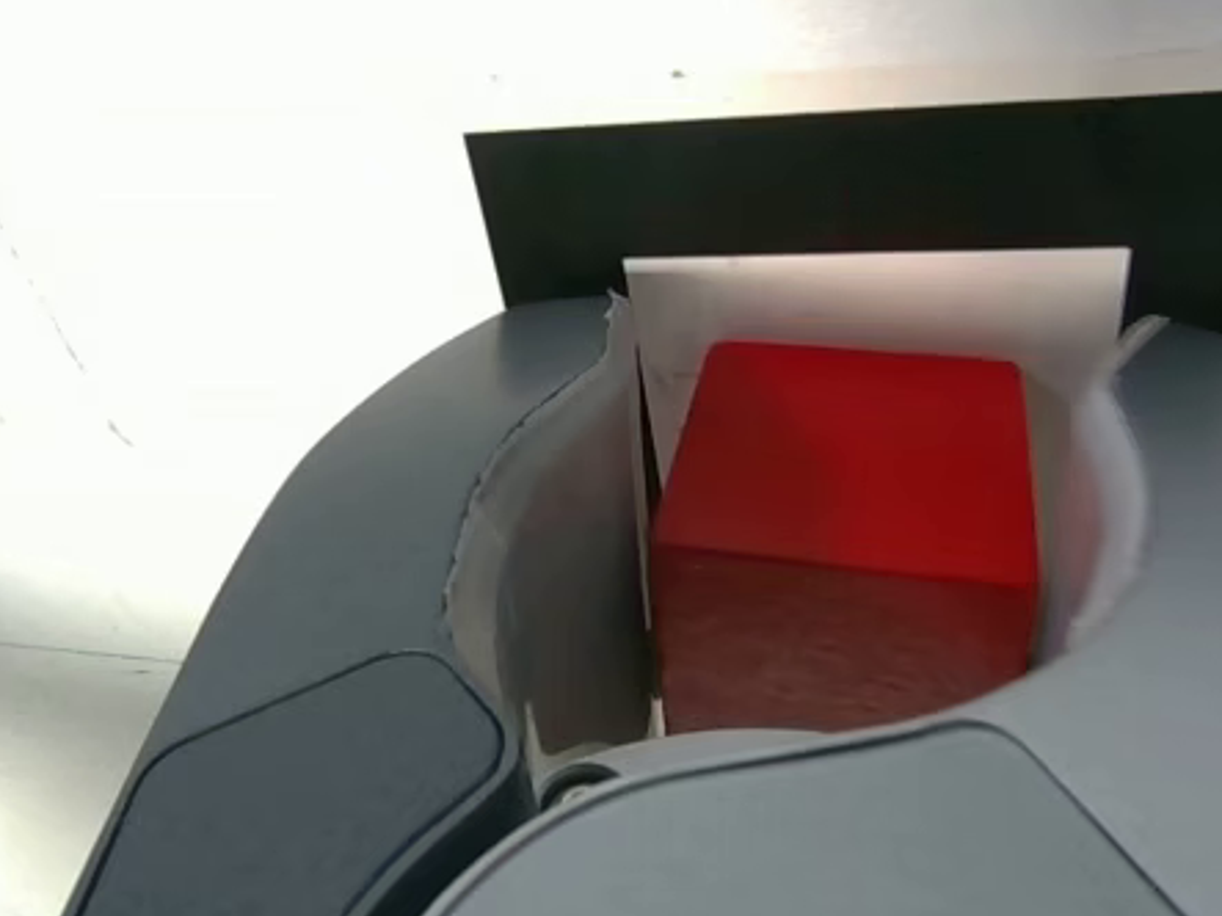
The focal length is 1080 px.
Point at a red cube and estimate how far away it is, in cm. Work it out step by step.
Pixel: (845, 555)
Edges: (655, 536), (1035, 536)
Span in the image = 1035 - 655 = 380 px
Physical span ≈ 4.0 cm
Depth = focal length * physical span / span in the image = 1080 * 4.0 / 380 = 11.4 cm
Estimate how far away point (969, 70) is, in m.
0.12
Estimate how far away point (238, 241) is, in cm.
15.5
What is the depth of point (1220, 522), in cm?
7.7
